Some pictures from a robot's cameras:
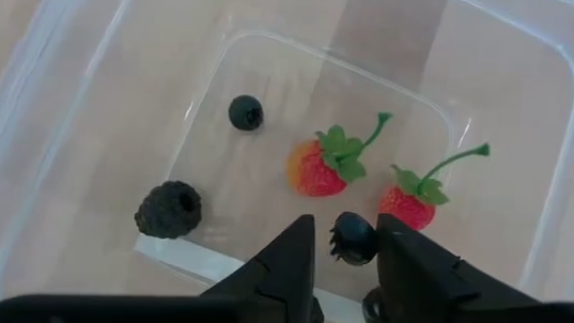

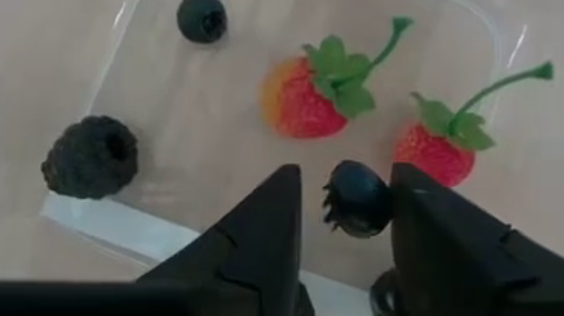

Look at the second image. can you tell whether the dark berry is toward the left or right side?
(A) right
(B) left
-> (B)
